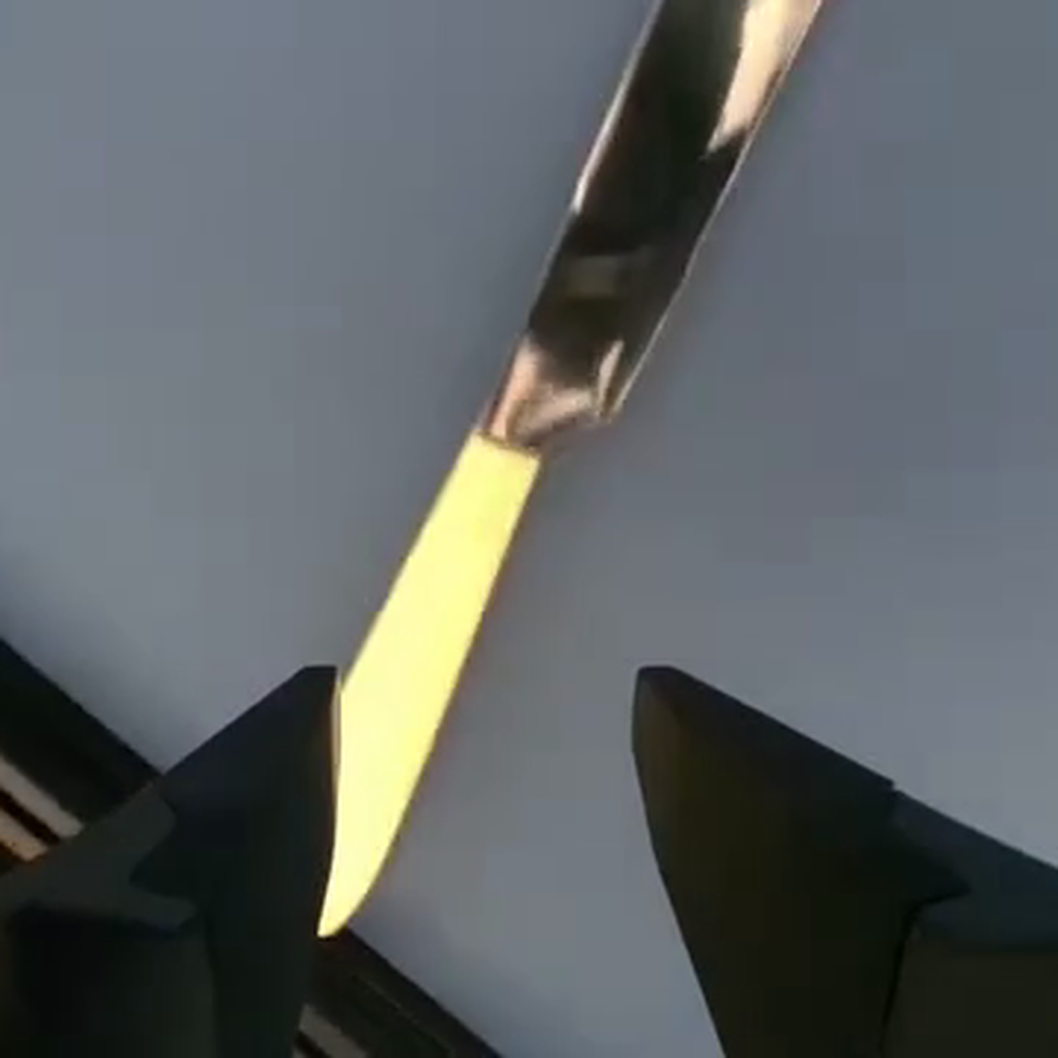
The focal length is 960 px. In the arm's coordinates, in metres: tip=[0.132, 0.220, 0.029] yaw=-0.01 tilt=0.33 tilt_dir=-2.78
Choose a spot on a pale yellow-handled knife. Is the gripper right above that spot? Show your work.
Pale yellow-handled knife: pixel (448, 592)
Where the gripper would land: (531, 584)
Offset right in the image: about -0.011 m
Offset up in the image: about -0.002 m
Image right, in the arm's axes = (cos(yaw), sin(yaw)) = (cos(-0.01), sin(-0.01)) = (1.000, -0.010)
Image up, in the arm's axes = (-sin(yaw), cos(yaw)) = (0.010, 1.000)
Move = offset right * image right + offset up * image up = -0.011 * (1.000, -0.010) + (-0.002) * (0.010, 1.000) = (-0.011, -0.002) m
Goal = tip + move = (0.132, 0.220) + (-0.011, -0.002) = (0.121, 0.218) m
Length of the move = sqrt((-0.011)^2 + (-0.002)^2) = 0.011 m
Lined up (within 0.02 m)? 0.011 < 0.02, so yes
